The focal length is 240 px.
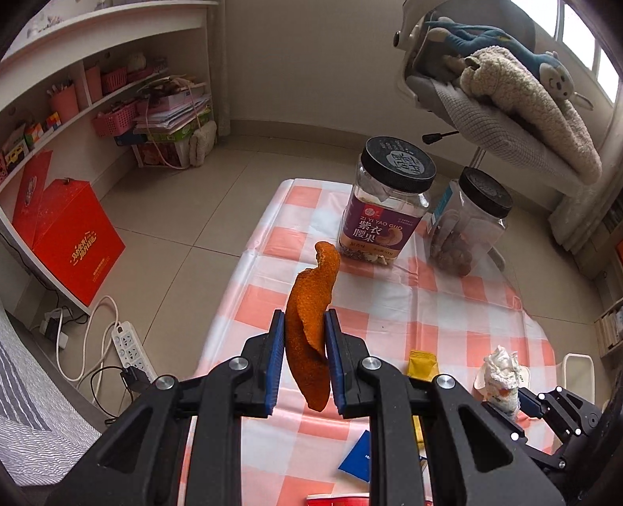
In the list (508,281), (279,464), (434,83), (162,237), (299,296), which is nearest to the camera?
(299,296)

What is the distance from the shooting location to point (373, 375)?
2.80 inches

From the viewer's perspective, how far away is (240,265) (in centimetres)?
35.0

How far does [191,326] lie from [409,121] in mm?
1205

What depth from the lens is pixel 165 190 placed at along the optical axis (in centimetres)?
86.1

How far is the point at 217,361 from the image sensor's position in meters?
0.258

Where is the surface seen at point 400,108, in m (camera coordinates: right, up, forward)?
(0.416, 0.672, 0.934)

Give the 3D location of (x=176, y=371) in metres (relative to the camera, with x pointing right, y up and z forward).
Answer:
(-0.322, -0.282, 0.466)

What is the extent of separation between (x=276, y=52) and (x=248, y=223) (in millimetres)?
788

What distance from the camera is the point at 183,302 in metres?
0.582

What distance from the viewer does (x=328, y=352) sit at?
9.6cm

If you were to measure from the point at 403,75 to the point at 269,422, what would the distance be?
0.857 m

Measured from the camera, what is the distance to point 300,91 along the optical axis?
37.22 inches

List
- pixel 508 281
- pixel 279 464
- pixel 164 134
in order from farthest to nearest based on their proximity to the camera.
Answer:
1. pixel 164 134
2. pixel 508 281
3. pixel 279 464

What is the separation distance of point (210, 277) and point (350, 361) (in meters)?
0.635

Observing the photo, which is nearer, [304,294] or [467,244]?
[304,294]

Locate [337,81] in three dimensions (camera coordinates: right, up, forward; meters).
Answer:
(0.119, 0.767, 0.883)

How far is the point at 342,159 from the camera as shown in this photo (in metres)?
1.077

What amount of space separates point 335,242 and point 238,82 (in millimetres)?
1031

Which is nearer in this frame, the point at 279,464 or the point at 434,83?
the point at 279,464

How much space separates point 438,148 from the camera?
3.428 ft

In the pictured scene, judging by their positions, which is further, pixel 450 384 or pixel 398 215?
pixel 398 215

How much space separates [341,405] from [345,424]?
0.726ft
